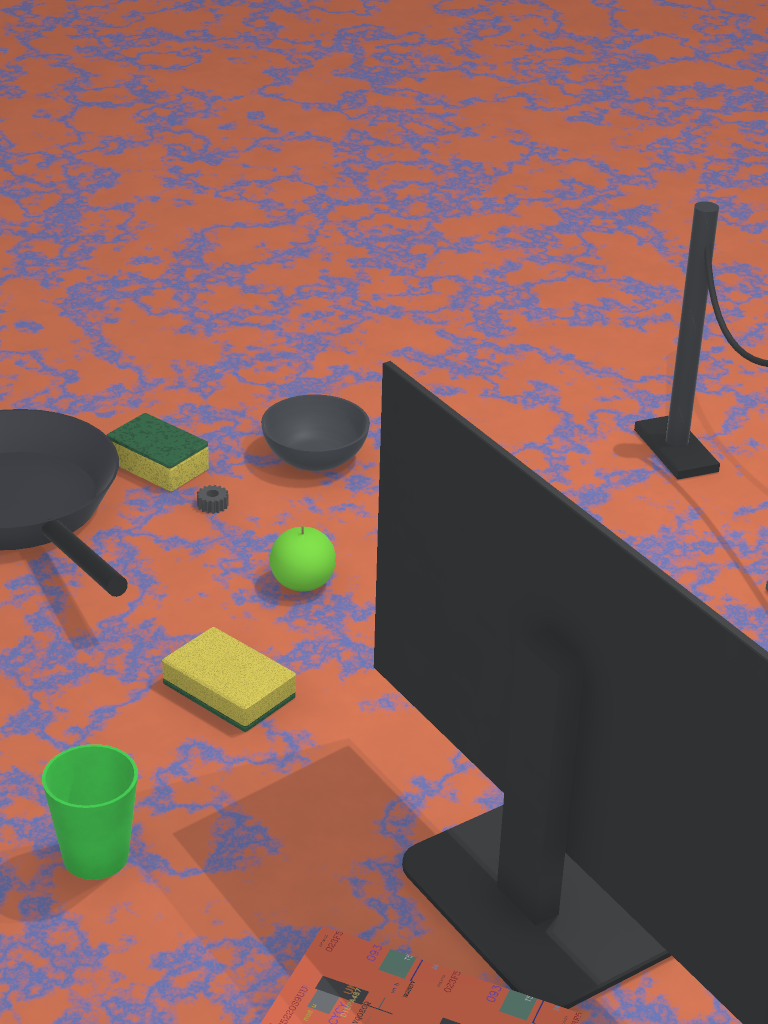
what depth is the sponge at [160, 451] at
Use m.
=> 2.27 m
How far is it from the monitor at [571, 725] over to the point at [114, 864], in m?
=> 0.43 m
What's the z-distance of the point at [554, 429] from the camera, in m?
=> 2.40 m
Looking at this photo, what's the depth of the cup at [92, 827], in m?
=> 1.72 m
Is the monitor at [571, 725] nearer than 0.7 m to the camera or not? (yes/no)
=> no
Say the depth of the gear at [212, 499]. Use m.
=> 2.23 m
